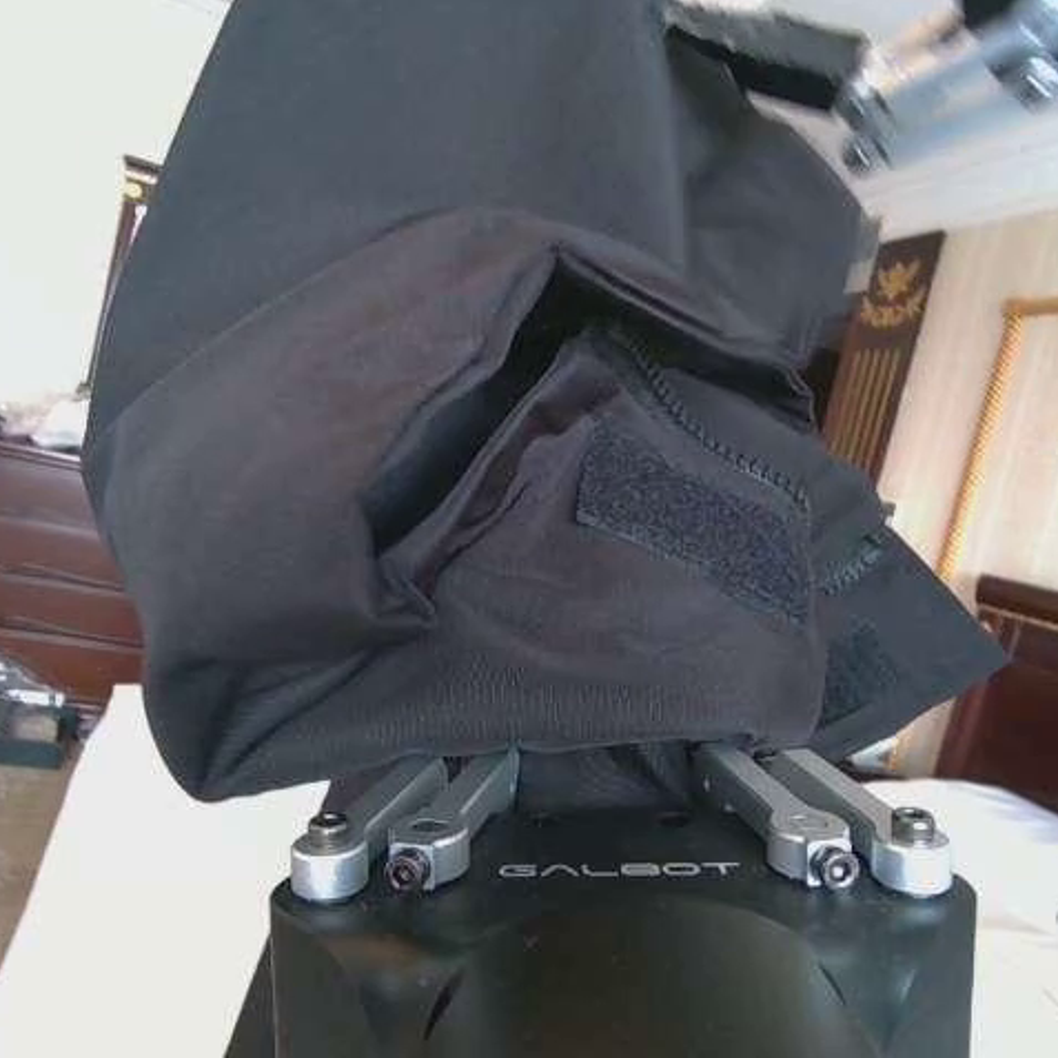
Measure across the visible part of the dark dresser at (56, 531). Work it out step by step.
Real size ≈ 68.0 cm
Opposite edges: (34, 667), (69, 455)
Apparent size = sqrt((69 - 34)^2 + (667 - 455)^2) = 215 px
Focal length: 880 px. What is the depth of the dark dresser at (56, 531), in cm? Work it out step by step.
Distance from the camera = focal length * real size / apparent size = 880 * 68.0 / 215 = 278.3 cm
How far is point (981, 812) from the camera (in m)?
1.896
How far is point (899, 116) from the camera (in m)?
0.215
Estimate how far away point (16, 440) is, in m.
2.654
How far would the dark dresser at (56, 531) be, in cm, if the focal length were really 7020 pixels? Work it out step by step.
Distance from the camera = focal length * real size / apparent size = 7020 * 68.0 / 215 = 2220.3 cm
